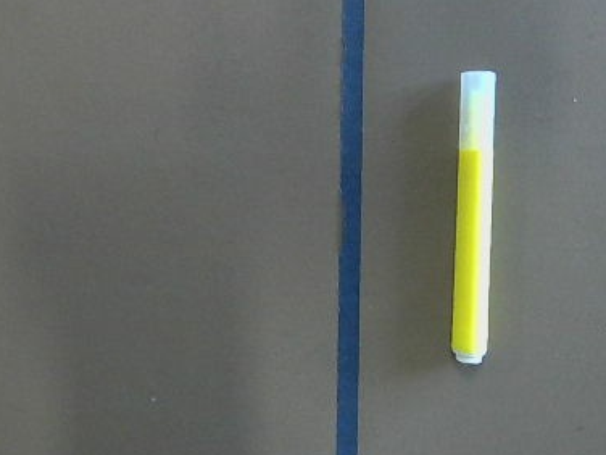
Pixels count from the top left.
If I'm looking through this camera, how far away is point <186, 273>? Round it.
36 cm.
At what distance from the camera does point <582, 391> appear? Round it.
35 cm.
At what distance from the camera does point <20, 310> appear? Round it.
36 cm.
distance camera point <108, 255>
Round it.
36 cm.
